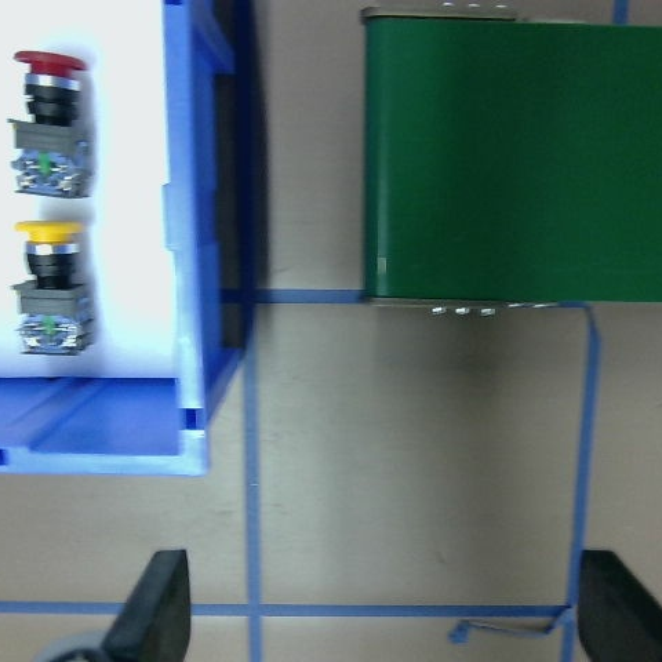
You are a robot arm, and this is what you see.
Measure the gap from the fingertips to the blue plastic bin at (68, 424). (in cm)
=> 25.8 cm
